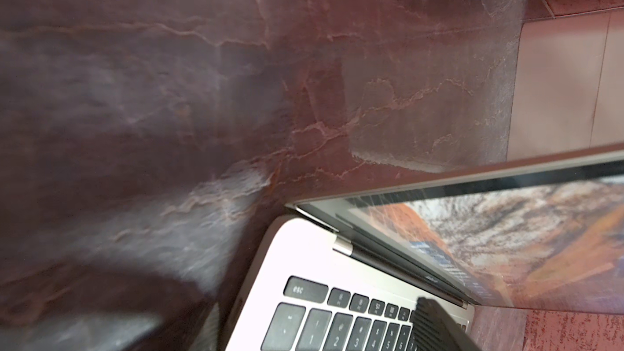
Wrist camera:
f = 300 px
Right now, the laptop is 3.1cm from the gripper tips.
